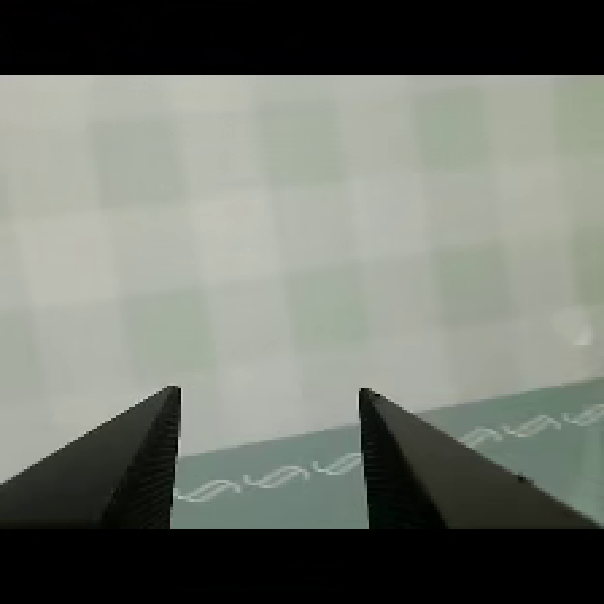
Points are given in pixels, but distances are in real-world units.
Checking: how far is the point at (200, 117) from the point at (484, 357)? Roughly is fine. Spell it out.
One hundred eighty-four millimetres.
Checking: how far is the point at (238, 138) from the point at (295, 117)? Roughly is fine. Spell it out.
Twenty-nine millimetres.
Checking: how far is the point at (111, 292) from the point at (567, 133)? Roughly is fine. Spell it out.
Two hundred forty-two millimetres.
How far from the camera would you say the point at (44, 184) is? Roughly is fine. Spell it out.
Two hundred eighty-seven millimetres.
Where along the depth axis is the point at (111, 292), counting from the camera? Roughly is fine. Spell it out.
Two hundred ninety-six millimetres.
Estimate the distance between the camera and the point at (295, 117). Roughly is fine. Spell it out.
Three hundred six millimetres.
